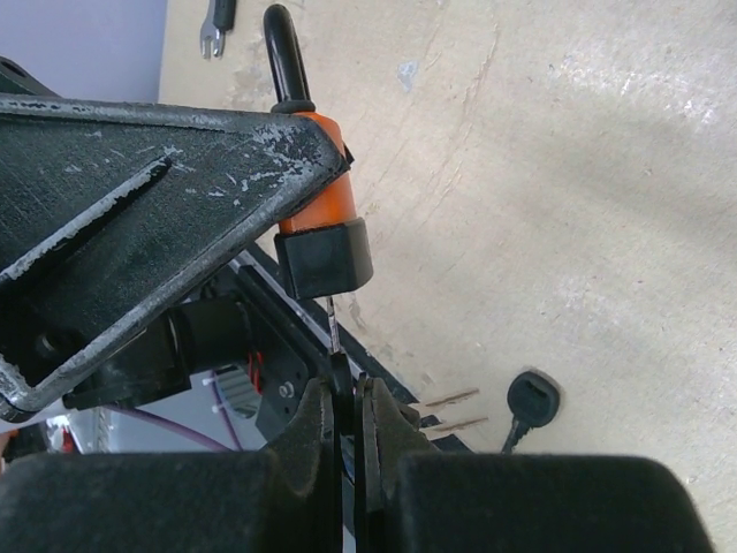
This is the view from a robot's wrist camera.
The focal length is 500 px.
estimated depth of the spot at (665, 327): 21.9 cm
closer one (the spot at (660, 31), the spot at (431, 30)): the spot at (660, 31)
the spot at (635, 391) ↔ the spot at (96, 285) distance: 22.6 cm
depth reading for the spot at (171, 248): 10.9 cm
